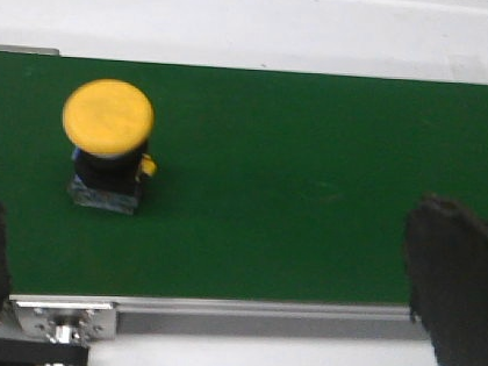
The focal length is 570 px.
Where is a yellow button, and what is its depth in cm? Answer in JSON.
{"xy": [108, 114], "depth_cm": 24.2}
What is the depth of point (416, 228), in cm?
10.1
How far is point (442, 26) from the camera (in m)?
0.49
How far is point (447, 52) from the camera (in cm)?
47.9
